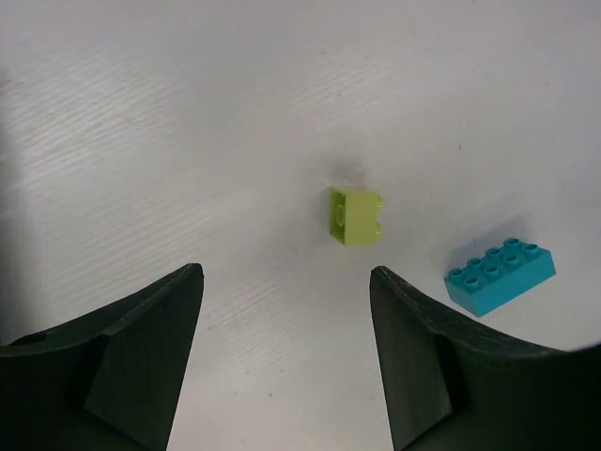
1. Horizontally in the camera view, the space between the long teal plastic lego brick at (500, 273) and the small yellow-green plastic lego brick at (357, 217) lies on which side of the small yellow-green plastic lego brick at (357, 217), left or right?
Right.
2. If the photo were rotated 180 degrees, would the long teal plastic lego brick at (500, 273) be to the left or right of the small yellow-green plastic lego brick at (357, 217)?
Left.
